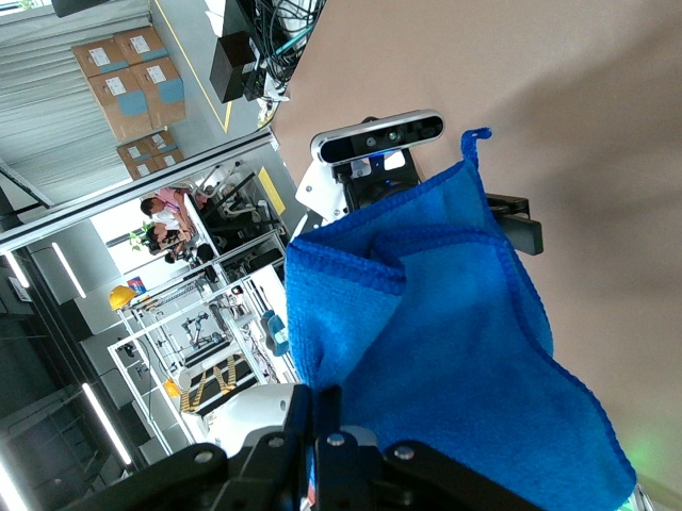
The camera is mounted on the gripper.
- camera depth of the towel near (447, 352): 18cm.
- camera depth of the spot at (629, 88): 43cm.
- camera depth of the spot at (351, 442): 12cm.
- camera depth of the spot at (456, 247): 19cm.
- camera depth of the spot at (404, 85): 71cm.
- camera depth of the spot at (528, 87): 52cm.
